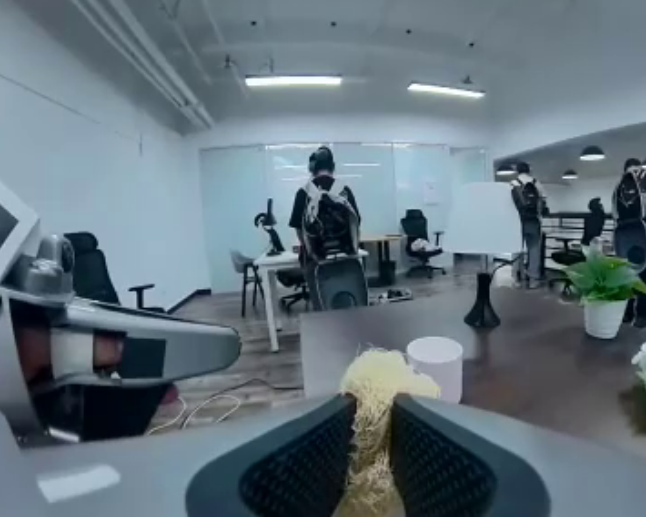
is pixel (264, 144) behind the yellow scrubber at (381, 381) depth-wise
yes
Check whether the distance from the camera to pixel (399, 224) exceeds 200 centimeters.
yes
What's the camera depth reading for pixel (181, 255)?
397 centimeters
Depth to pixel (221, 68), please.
366 centimeters
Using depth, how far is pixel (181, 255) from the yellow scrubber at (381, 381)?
441 centimeters
